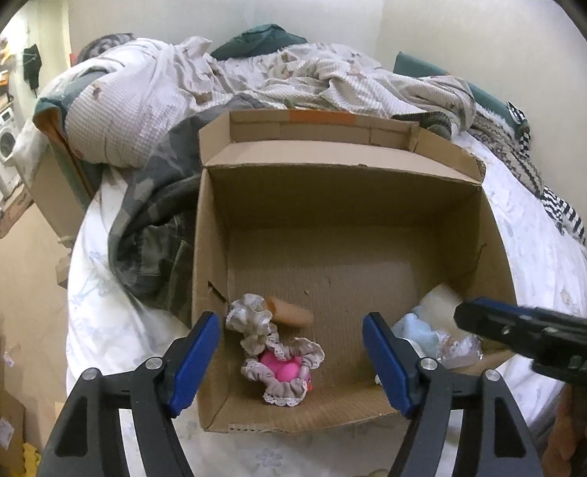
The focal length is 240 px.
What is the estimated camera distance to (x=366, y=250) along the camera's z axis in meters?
0.274

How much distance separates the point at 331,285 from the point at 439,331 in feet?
0.402

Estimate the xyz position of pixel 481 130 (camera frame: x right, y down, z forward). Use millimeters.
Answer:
(811, -480, 729)

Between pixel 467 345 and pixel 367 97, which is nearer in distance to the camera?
pixel 467 345

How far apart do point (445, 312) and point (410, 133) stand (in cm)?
29.6

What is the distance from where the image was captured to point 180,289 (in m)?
0.221

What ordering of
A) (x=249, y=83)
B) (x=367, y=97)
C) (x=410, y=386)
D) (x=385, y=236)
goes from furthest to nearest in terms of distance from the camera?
(x=249, y=83)
(x=367, y=97)
(x=385, y=236)
(x=410, y=386)

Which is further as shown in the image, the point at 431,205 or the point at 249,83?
the point at 249,83

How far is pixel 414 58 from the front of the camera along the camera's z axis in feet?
3.399

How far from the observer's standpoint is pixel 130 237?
22.7 centimetres

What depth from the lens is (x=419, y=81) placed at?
0.658 meters

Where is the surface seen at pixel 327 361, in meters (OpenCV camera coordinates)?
(0.034, 0.120, 0.214)

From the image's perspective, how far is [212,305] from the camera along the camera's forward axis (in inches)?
6.51

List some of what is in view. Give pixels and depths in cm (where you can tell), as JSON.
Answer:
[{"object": "dark camouflage garment", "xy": [156, 226], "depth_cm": 23.3}, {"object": "open cardboard box", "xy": [372, 203], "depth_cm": 23.9}, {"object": "peach-coloured roll", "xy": [292, 315], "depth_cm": 22.0}, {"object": "pink toy", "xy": [282, 370], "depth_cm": 18.0}, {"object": "washing machine", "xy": [3, 144]}]

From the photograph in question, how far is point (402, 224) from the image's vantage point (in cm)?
28.8

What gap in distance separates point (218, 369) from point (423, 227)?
0.964 ft

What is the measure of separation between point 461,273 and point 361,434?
0.218 meters

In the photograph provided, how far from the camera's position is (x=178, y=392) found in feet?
0.195
